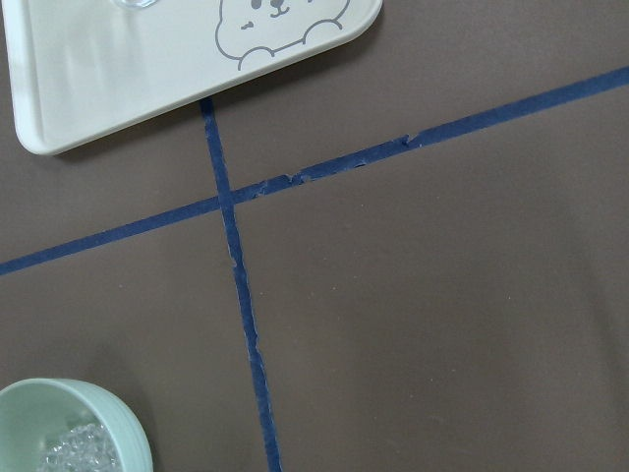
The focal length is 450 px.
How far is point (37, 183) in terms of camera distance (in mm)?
379

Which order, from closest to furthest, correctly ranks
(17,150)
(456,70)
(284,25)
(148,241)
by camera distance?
(456,70), (284,25), (148,241), (17,150)

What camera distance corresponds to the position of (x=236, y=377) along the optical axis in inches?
12.19

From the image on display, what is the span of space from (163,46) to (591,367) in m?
0.36

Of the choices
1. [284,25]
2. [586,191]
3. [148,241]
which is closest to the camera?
[586,191]

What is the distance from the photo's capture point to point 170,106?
332 millimetres

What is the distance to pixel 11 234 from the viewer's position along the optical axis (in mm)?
383

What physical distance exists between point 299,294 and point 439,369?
0.10 m

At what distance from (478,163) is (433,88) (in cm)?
5.5

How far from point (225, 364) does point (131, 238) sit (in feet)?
0.40

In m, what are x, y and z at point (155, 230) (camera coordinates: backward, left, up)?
(-0.339, 0.119, 0.003)

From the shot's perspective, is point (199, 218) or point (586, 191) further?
point (199, 218)

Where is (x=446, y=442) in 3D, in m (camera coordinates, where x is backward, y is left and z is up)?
(-0.266, -0.077, -0.122)

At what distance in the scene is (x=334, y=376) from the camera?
28.9cm

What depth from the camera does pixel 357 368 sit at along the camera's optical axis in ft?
0.94

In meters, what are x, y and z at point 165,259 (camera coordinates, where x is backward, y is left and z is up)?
(-0.334, 0.110, -0.018)

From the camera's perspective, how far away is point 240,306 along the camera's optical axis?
313 mm

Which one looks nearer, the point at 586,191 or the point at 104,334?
the point at 586,191

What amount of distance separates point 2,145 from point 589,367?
47.2cm

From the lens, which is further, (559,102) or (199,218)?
(199,218)

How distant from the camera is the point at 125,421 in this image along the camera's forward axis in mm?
292

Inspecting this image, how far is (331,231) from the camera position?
298 mm

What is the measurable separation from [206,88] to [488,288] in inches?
9.06
